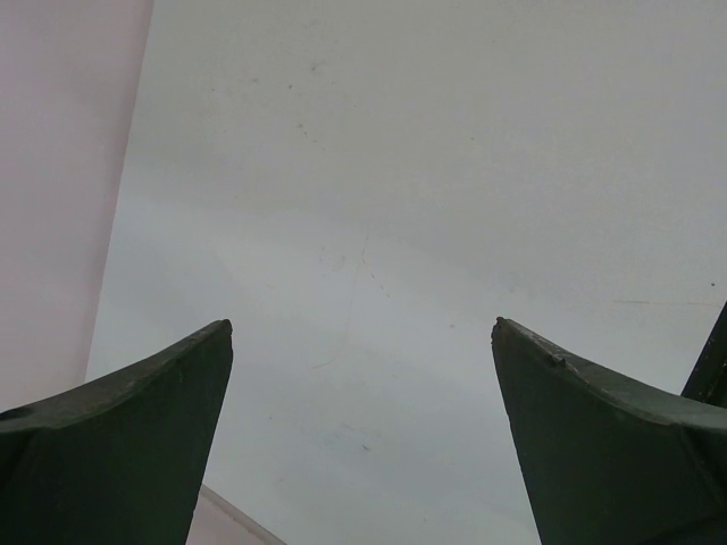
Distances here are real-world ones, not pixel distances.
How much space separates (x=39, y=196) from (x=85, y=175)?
0.06 m

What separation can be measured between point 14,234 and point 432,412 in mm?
536

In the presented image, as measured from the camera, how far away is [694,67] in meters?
0.34

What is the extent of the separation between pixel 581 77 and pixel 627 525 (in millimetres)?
390

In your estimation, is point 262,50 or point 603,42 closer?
point 603,42

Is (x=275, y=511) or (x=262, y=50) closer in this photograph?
(x=262, y=50)

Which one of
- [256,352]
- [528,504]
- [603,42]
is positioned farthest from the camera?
[256,352]

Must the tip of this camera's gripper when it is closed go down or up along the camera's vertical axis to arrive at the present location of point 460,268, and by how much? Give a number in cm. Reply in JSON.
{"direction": "up", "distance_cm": 2.5}

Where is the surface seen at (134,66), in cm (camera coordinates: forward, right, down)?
(58.3, -30.9, -27.8)

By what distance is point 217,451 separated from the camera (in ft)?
1.89

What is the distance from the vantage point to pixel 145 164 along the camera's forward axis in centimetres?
59.4

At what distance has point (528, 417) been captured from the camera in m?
0.12

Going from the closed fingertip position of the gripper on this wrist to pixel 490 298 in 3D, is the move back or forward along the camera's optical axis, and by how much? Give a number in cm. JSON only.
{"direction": "forward", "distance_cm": 26.8}

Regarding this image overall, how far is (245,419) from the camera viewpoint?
553 mm

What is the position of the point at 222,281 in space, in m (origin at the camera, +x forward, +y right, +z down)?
(0.553, -0.181, 0.006)

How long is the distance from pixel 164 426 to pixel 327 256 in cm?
39.2

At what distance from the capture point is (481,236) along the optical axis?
41.8cm

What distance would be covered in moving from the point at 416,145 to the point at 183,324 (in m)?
0.38

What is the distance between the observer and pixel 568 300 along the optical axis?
0.39 meters

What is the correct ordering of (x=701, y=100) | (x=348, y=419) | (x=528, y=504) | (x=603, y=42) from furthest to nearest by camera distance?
(x=348, y=419) > (x=528, y=504) > (x=603, y=42) > (x=701, y=100)

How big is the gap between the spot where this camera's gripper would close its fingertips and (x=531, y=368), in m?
0.06

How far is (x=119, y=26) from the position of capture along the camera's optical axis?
21.75 inches

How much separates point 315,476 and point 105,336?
38.6cm

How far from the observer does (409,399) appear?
458 millimetres

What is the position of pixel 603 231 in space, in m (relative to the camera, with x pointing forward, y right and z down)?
(0.374, 0.201, -0.038)

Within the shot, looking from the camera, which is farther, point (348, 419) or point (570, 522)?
point (348, 419)

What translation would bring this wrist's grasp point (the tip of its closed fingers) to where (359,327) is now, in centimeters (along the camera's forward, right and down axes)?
(32.7, -0.7, 3.7)
